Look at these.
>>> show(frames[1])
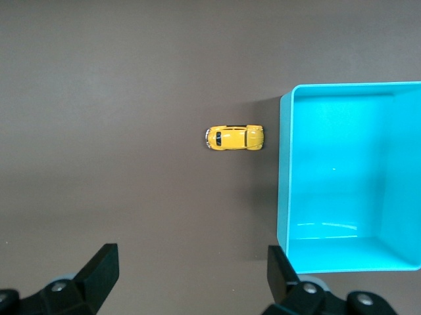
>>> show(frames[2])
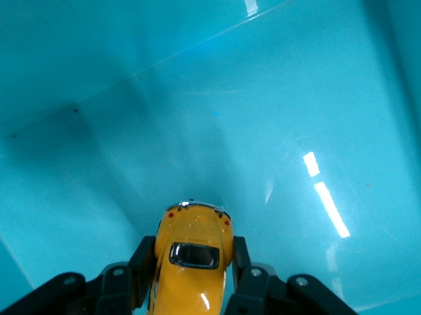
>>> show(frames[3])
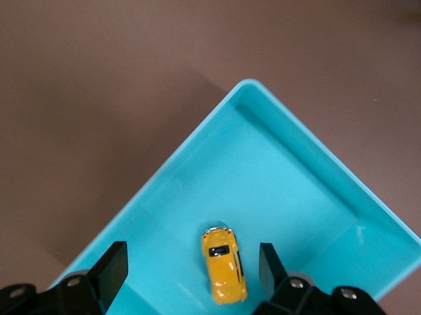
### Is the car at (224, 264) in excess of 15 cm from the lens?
yes

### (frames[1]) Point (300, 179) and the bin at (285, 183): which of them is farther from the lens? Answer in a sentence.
Point (300, 179) is more distant.

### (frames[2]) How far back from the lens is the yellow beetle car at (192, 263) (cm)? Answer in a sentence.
It's roughly 13.0 cm from the lens.

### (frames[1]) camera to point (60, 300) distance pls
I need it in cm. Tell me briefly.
9.7 cm or so.

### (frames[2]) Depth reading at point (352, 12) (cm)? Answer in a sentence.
The depth is 14.5 cm.

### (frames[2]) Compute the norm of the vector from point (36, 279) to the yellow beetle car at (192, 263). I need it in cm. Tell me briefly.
Approximately 14.6 cm.

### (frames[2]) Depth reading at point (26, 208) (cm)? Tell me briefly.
About 18.3 cm.

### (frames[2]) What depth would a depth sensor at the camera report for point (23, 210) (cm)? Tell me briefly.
Looks like 18.3 cm.

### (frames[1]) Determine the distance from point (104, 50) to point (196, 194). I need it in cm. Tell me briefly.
32.4 cm

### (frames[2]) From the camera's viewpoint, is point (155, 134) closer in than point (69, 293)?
no

